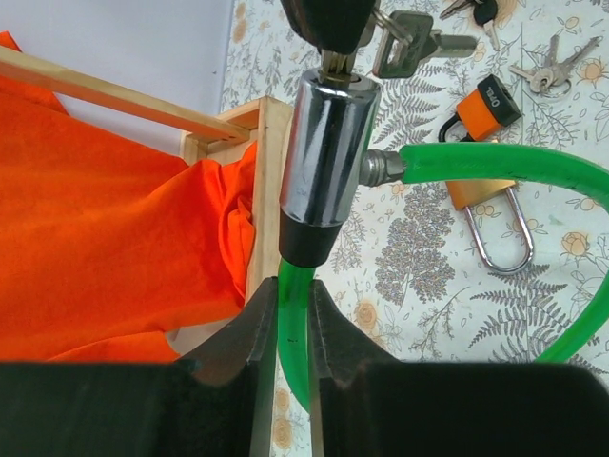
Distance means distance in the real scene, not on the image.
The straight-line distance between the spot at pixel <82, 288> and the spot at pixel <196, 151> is 349mm.
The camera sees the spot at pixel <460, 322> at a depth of 376mm.
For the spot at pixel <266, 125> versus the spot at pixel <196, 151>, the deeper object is the spot at pixel <196, 151>.
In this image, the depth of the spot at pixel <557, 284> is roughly 325mm.
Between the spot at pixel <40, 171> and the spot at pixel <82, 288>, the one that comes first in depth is the spot at pixel <82, 288>.
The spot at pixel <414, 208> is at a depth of 425mm.
